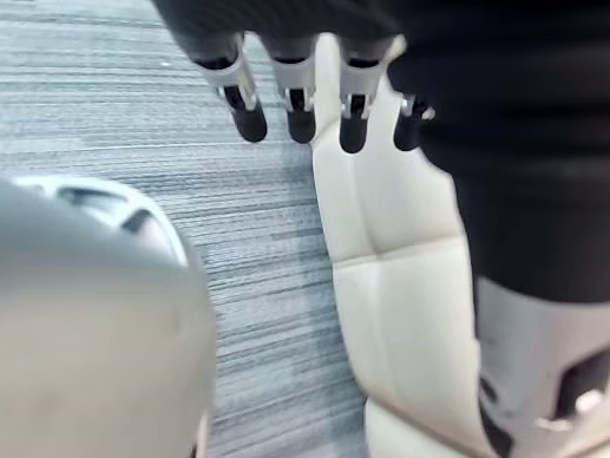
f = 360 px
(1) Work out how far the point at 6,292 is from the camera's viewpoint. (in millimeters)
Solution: 174 millimeters.
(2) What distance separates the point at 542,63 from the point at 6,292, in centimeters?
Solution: 21.8 centimeters.
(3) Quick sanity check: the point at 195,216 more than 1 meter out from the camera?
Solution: No.
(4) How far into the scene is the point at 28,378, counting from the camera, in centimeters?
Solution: 17.7 centimeters.
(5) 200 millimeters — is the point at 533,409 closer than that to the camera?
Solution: Yes.
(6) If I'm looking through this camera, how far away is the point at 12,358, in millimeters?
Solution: 172 millimeters.
